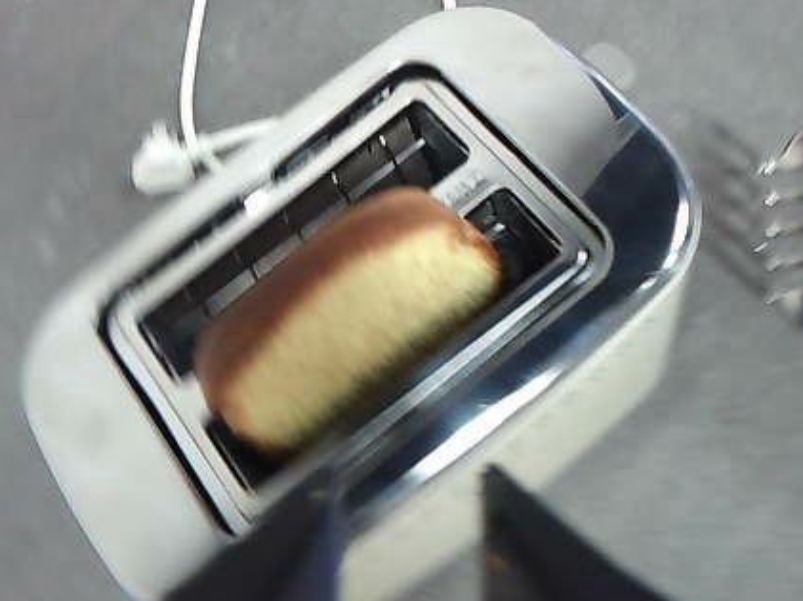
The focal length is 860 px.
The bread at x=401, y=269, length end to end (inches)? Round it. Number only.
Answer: 4
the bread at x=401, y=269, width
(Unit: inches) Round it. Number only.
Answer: 2
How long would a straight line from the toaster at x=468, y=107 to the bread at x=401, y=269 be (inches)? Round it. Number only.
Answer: 3
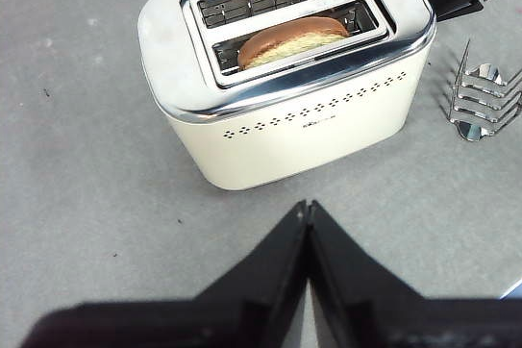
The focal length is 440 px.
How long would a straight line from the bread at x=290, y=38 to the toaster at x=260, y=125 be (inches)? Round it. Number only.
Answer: 3
